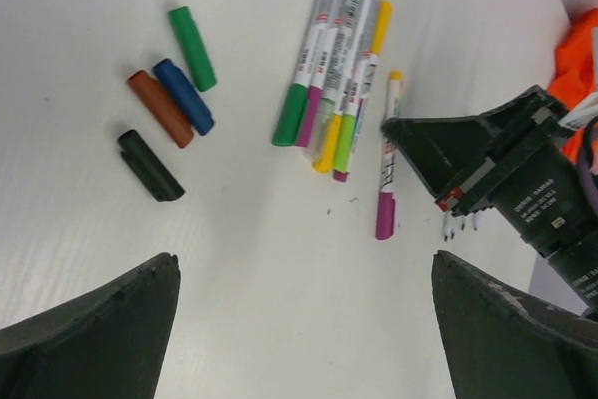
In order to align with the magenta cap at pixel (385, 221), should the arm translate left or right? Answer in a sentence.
Relative to the end effector, the magenta cap at pixel (385, 221) falls on the right.
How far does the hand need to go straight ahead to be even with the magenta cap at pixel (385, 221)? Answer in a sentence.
Only counting the approach direction, the magenta cap at pixel (385, 221) is forward of the fingertip plane by 5.7 in.
